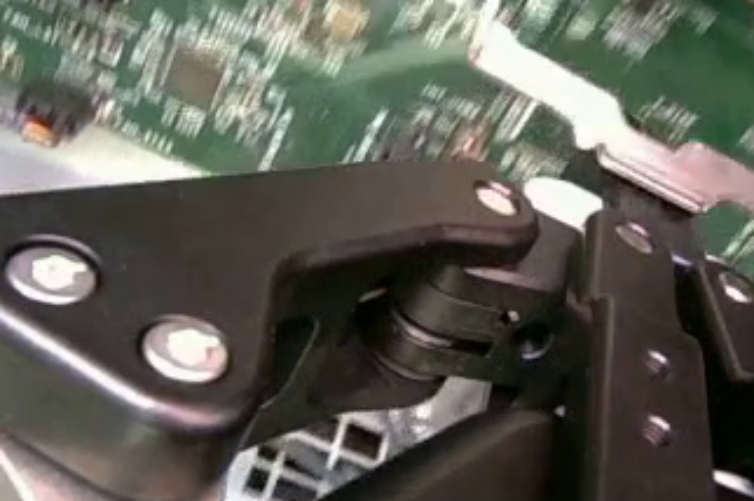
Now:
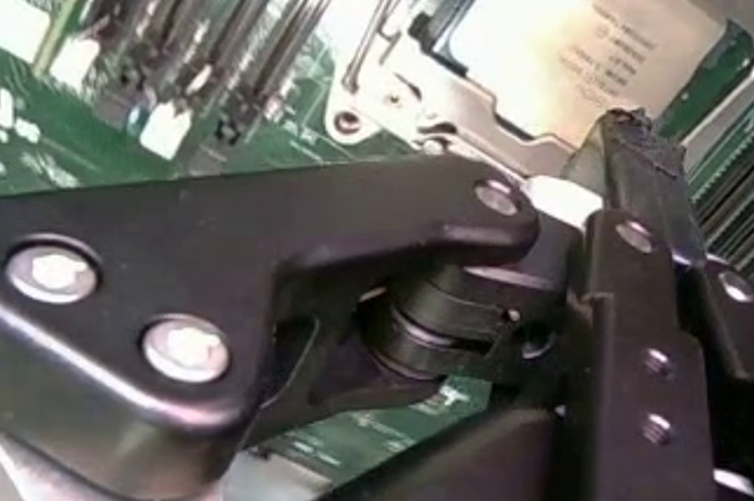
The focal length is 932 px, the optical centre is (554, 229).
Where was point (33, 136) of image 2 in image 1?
out of view
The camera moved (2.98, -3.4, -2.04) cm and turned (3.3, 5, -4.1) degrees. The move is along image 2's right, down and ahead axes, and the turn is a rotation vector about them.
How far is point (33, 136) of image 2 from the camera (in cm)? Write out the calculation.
Same point in image 1: out of view, so can't triangulate
Estimated depth ≈ 19.8 cm
